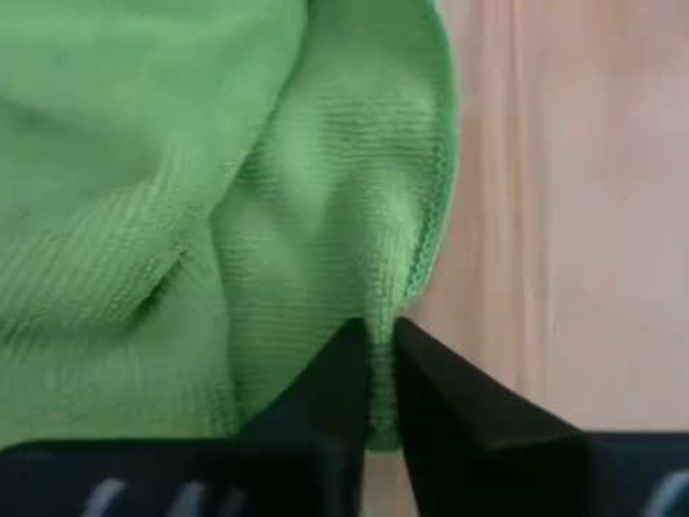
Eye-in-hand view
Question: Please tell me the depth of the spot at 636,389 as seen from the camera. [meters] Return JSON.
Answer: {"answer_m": 0.100}

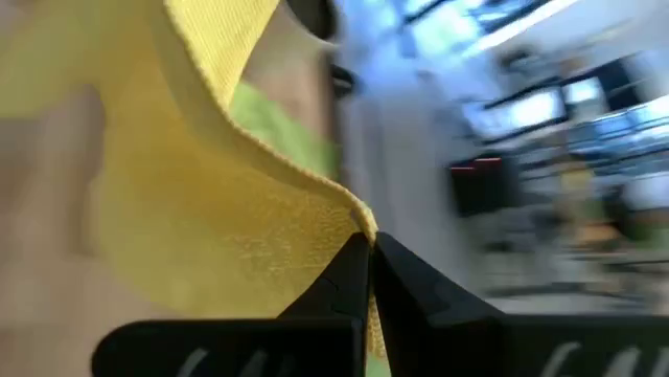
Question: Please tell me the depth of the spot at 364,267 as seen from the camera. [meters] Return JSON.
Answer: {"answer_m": 0.079}

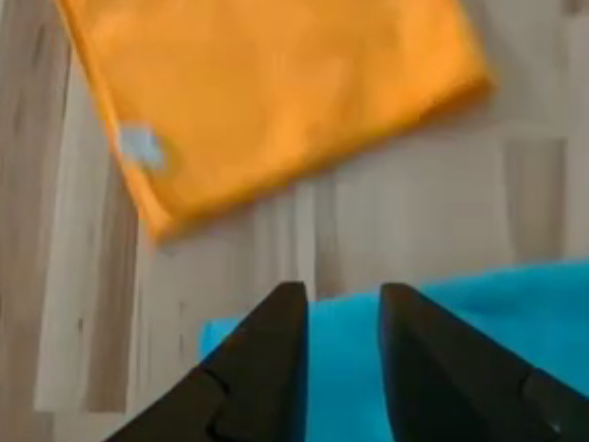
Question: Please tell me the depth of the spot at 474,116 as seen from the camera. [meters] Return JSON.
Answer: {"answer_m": 0.342}

